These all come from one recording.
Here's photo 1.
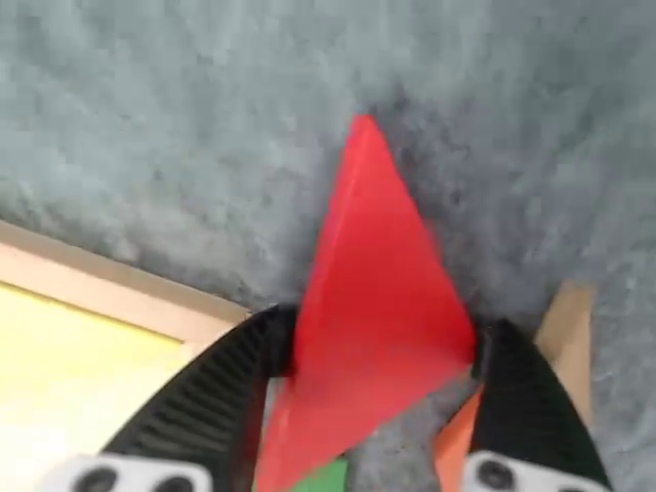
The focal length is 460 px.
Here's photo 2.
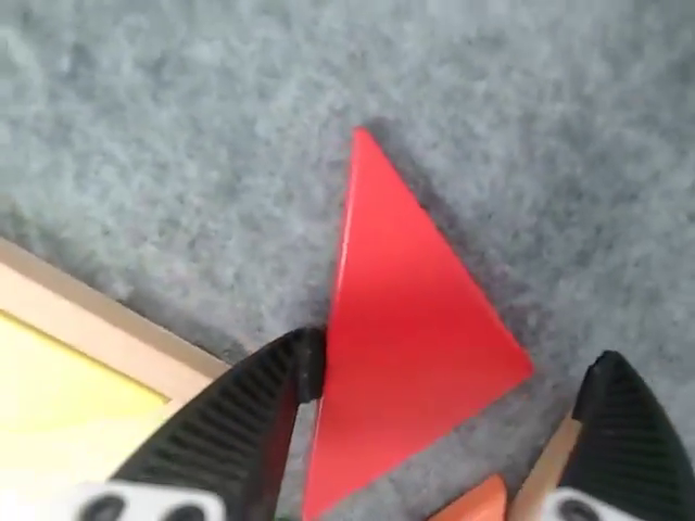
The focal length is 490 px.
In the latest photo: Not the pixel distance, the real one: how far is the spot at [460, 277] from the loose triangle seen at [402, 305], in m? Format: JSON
{"value_m": 0.014}
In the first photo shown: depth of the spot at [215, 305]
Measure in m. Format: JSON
{"value_m": 0.114}
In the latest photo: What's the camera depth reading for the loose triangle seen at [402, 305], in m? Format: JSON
{"value_m": 0.109}
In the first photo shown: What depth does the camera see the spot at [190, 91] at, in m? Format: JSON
{"value_m": 0.098}
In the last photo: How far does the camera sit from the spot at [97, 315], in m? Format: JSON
{"value_m": 0.106}
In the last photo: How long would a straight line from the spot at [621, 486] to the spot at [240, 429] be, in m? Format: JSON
{"value_m": 0.063}
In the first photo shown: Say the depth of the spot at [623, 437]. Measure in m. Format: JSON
{"value_m": 0.134}
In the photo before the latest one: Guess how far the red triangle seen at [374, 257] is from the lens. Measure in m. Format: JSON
{"value_m": 0.103}
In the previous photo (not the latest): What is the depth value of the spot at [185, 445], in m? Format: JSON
{"value_m": 0.079}
